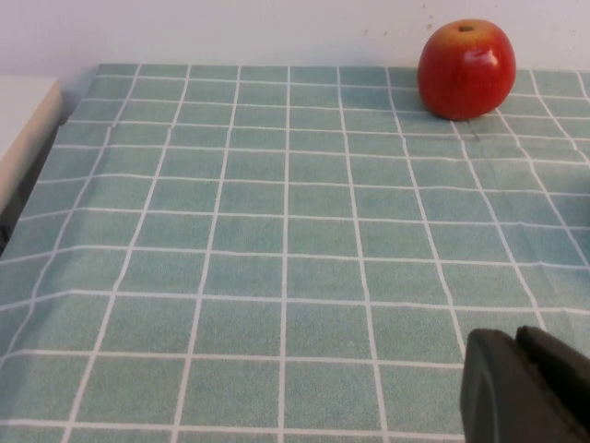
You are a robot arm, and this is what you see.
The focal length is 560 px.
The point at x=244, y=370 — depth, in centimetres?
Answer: I'd say 29.5 cm.
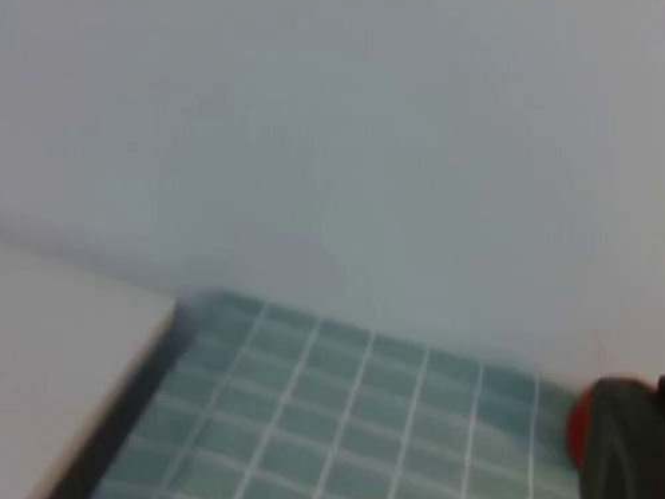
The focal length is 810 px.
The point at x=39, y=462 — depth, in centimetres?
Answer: I'd say 48.7 cm.
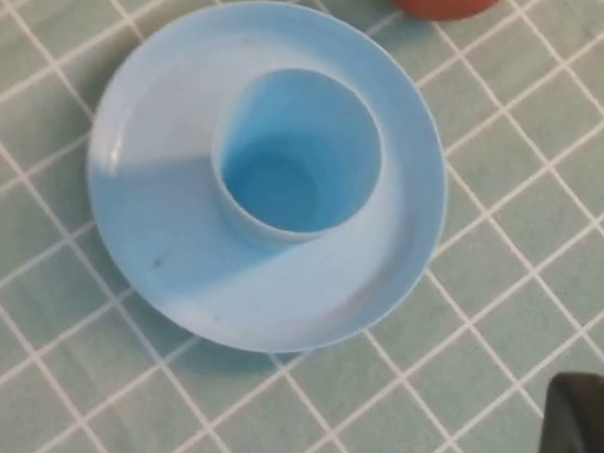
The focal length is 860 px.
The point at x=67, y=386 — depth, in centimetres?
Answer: I'd say 45.1 cm.
